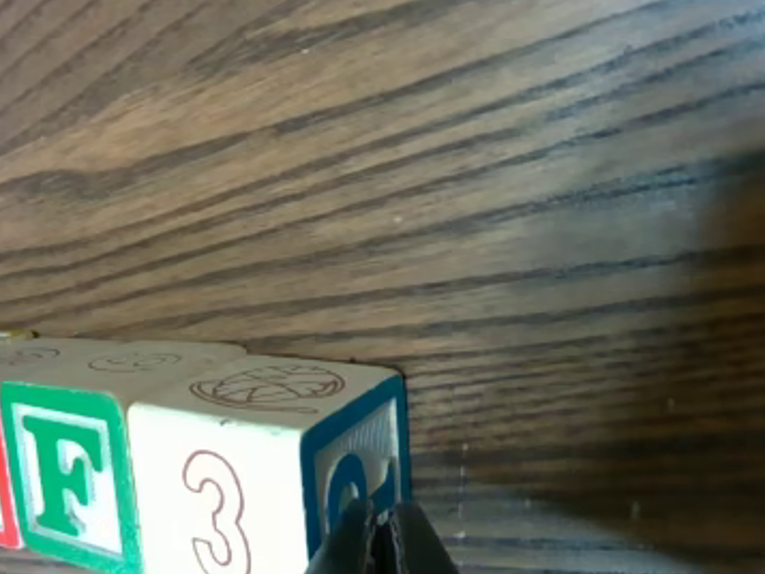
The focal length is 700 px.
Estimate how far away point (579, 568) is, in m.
0.10
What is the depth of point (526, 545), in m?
0.11
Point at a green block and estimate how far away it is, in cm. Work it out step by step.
Pixel: (63, 423)
Edge pixels: (59, 388), (84, 566)
Size in the image = sqrt((84 - 59)^2 + (566 - 388)^2) = 180 px
Physical size: about 2.9 cm
Distance from the camera = focal length * physical size / size in the image = 700 * 2.9 / 180 = 11.3 cm
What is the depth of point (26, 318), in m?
0.16
